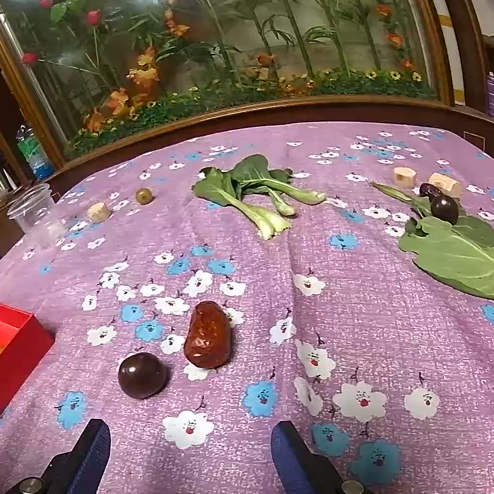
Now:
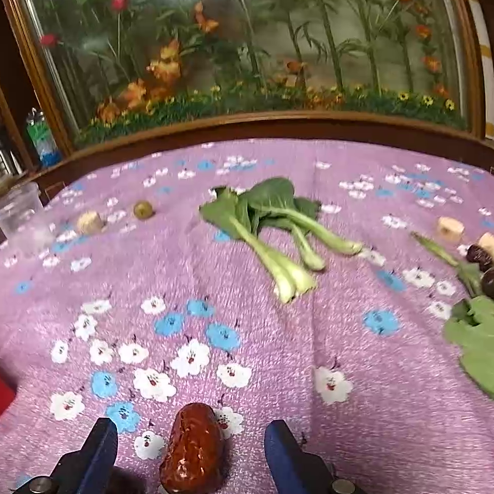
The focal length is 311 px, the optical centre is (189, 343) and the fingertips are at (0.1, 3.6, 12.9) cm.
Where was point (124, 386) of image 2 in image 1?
[148, 310]
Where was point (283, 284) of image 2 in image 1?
[264, 228]
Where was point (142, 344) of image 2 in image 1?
[158, 283]
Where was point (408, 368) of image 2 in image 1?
[369, 269]
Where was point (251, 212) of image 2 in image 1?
[234, 183]
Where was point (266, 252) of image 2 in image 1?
[249, 208]
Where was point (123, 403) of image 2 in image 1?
[149, 321]
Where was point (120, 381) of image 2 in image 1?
[144, 308]
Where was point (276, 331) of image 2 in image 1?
[261, 255]
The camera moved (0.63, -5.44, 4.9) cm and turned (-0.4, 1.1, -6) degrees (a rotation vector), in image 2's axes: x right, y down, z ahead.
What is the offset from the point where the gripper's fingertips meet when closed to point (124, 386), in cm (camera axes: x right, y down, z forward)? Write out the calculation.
Match in image 1: (148, 310)
Lens distortion: small
Without the rotation = (148, 310) rotated by (0.4, -1.1, 6) degrees = (146, 303)
Disparity in y = 303 - 386 = -83 px
Pixels from centre = 303 - 343 = -40 px
Depth = (focal length · move down - pixels from centre · move ahead) / disparity = (311 · (-5.44) - (-40) · 4.9) / (-83) = (-1691.84 - (-196)) / (-83) = -1495.84 / (-83) = 18.0 cm
Right of the camera = (x - centre x) · depth / focal length = (124 - 189) · 18.0 / 311 = -3.8 cm
Down from the camera = (y - centre y) · depth / focal length = (386 - 343) · 18.0 / 311 = 2.5 cm
Offset = (right, down, depth) - fingertips = (-3.8, 2.5, 18.0) - (0.1, 3.6, 12.9) = (-3.9, -1.1, 5.1) cm
Is that point where the fingertips would close? no
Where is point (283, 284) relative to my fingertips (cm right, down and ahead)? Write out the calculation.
Match in image 1: (264, 228)
Lens distortion: too large to triangulate
Estimated depth ≈ 19.5 cm
Right of the camera ≈ 6.2 cm
Down from the camera ≈ -3.9 cm
Offset = (right, down, depth) - fingertips = (6.2, -3.9, 19.5) - (0.1, 3.6, 12.9) = (6.1, -7.5, 6.6) cm
Is that point where the fingertips would close? no
